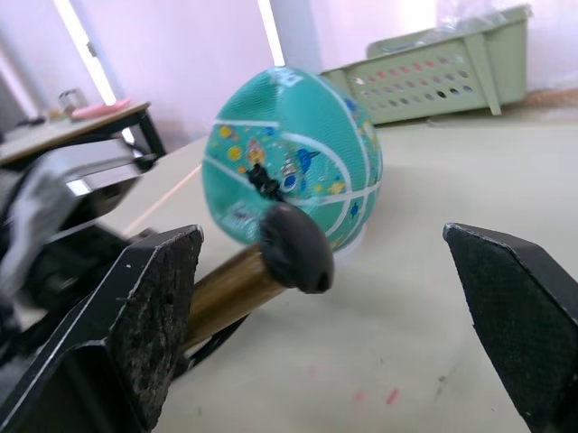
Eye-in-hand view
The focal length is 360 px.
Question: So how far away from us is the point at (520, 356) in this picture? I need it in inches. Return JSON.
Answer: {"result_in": 2.8}

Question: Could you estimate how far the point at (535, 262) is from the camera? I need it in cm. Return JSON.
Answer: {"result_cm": 7.0}

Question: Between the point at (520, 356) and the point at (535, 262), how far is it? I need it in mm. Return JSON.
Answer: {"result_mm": 19}

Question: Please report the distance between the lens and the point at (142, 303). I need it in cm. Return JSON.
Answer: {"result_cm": 6.5}

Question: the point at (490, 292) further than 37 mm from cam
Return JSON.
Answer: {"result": true}

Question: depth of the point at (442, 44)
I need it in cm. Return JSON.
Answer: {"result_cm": 48.0}

